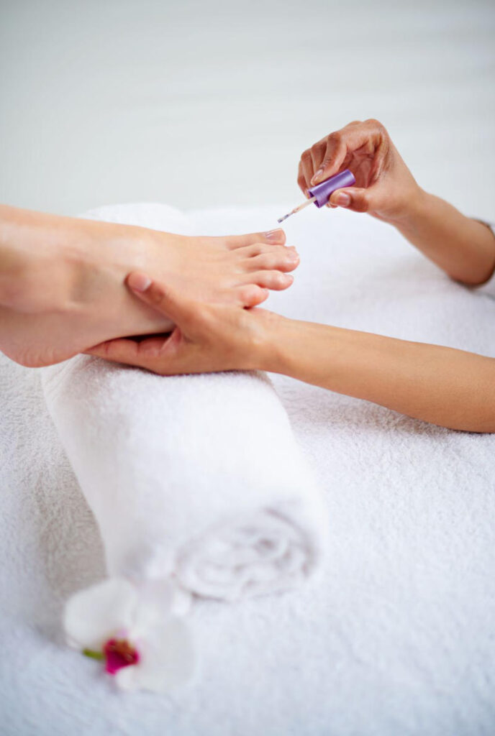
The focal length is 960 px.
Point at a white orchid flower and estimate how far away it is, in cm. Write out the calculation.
Pixel: (134, 632)
Edges: (70, 599), (194, 665)
Size in the image = sqrt((194 - 70)**2 + (665 - 599)**2) = 140 px
Physical size ~ 8.4 cm
Distance = focal length * physical size / size in the image = 960 * 8.4 / 140 = 57.6 cm
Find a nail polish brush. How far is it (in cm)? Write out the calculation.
Pixel: (324, 191)
Edges: (277, 221), (352, 173)
Size in the image = sqrt((352 - 277)**2 + (221 - 173)**2) = 89 px
Physical size ~ 7.3 cm
Distance = focal length * physical size / size in the image = 960 * 7.3 / 89 = 78.7 cm
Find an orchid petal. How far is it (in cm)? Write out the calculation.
Pixel: (99, 612)
Edges: (67, 639), (133, 586)
Size in the image = sqrt((133 - 67)**2 + (639 - 586)**2) = 85 px
Physical size ~ 5.1 cm
Distance = focal length * physical size / size in the image = 960 * 5.1 / 85 = 57.6 cm
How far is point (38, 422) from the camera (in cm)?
75.7
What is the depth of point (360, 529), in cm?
66.1
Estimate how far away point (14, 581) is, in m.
0.623
